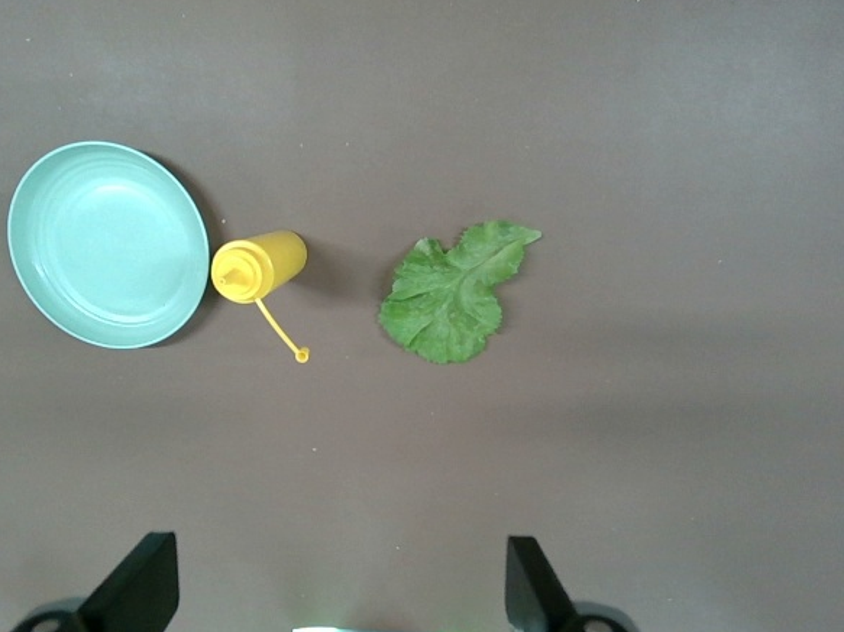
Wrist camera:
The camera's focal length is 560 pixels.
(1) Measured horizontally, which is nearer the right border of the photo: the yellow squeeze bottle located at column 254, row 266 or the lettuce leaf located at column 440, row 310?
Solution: the lettuce leaf
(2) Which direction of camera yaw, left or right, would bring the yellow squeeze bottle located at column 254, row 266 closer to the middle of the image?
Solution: left
